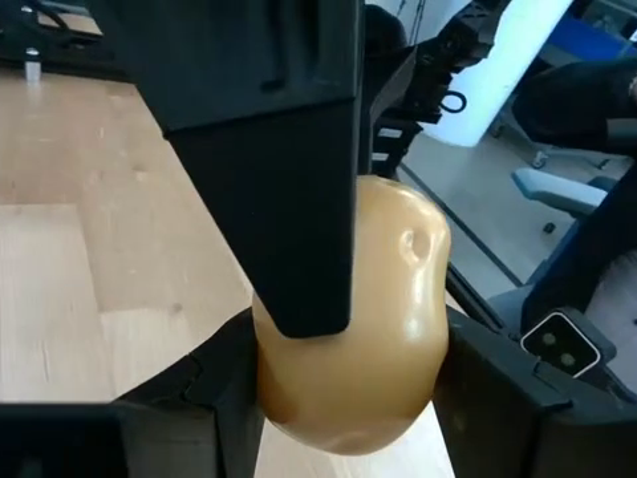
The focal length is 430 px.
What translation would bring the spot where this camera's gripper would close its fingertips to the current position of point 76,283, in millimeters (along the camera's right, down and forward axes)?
(-149, 6, 138)

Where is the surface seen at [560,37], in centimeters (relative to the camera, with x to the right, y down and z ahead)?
(170.2, -141.5, 307.9)

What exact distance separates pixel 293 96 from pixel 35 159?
0.332m

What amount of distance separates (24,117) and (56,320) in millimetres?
211

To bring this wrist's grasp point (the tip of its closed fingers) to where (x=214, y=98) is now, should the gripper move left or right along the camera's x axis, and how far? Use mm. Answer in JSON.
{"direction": "left", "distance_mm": 19}

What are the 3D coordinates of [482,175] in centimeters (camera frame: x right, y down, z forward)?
(111.8, -43.0, 298.1)

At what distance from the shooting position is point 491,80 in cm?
296.9

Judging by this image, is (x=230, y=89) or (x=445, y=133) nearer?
(x=230, y=89)

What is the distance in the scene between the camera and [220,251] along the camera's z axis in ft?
1.032

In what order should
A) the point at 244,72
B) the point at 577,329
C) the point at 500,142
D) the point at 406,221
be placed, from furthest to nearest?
the point at 500,142 → the point at 577,329 → the point at 406,221 → the point at 244,72

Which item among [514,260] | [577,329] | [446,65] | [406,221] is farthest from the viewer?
[514,260]

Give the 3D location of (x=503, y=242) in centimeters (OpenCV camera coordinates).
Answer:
(99.6, 1.9, 235.1)

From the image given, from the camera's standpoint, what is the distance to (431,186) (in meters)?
2.543

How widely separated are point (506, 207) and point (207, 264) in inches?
108.08

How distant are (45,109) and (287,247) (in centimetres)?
39.2

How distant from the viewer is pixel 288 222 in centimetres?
6.4

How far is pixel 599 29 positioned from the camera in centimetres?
292.6

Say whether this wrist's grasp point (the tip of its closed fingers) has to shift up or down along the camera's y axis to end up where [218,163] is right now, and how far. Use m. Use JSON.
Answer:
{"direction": "up", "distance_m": 0.031}

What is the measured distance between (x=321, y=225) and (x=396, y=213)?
2.2cm

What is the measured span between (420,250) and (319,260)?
0.023 m

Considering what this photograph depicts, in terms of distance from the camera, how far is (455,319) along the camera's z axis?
9.1 centimetres

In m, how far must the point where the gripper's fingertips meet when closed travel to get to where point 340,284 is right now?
0.043

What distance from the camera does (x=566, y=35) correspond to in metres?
3.060

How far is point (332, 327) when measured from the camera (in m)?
0.073

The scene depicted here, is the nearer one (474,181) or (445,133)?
(474,181)

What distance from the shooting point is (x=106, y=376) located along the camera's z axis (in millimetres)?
215

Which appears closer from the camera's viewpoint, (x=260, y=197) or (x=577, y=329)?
(x=260, y=197)
